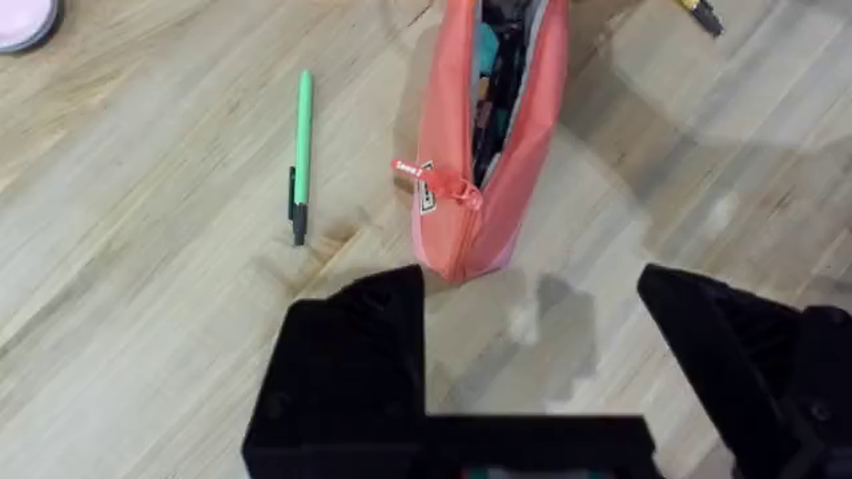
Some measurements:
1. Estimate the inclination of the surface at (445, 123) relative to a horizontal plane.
around 67 degrees
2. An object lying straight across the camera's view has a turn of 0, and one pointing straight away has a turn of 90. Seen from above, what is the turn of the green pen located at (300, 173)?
around 89 degrees
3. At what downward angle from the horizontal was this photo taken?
around 81 degrees
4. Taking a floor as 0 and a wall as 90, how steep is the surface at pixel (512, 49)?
around 30 degrees
